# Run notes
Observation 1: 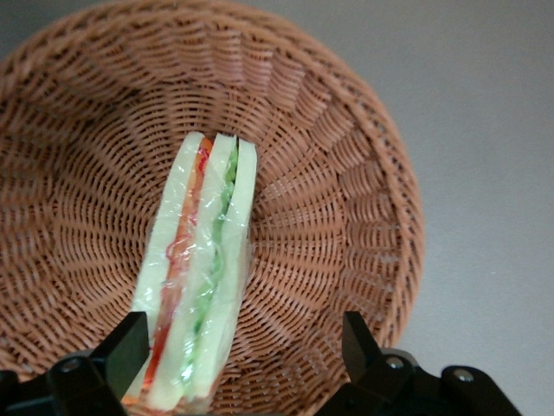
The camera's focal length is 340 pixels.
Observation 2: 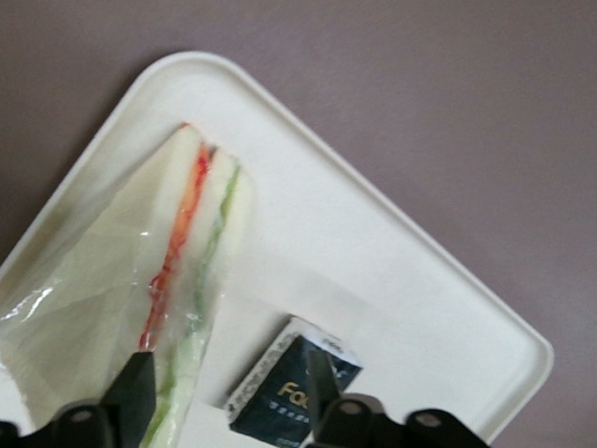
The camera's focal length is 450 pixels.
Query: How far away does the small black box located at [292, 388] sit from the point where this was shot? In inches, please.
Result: 10.9
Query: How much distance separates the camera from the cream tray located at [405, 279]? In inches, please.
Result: 11.8
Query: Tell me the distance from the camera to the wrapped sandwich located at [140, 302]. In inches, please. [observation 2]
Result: 7.3
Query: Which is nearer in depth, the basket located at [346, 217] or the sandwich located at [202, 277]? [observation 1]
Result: sandwich
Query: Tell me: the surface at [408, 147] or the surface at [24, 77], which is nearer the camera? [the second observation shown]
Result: surface at [24, 77]
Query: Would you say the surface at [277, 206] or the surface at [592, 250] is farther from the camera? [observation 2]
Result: surface at [592, 250]
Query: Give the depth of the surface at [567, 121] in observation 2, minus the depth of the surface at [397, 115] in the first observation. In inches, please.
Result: 2.1
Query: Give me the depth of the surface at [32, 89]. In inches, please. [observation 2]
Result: 7.9
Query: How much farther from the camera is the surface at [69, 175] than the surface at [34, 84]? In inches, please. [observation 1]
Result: 1.8
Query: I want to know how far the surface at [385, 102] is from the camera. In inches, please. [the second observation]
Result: 10.0
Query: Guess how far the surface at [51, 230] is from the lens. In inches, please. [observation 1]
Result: 9.7
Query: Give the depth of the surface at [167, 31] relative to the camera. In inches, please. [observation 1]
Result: 7.4
